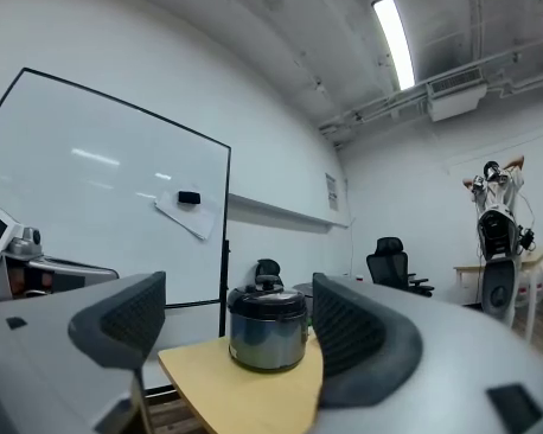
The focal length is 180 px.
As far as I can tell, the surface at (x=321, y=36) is 142.5 cm from the camera.
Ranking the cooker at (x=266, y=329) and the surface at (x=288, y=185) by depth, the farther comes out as the surface at (x=288, y=185).
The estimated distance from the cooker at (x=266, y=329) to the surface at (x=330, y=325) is 47.2 cm.
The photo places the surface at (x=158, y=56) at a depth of 79.5 cm.
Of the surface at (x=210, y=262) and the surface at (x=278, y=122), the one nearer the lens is the surface at (x=210, y=262).
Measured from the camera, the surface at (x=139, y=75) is 70.4 cm away.
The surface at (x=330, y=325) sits 8.1 cm from the camera.
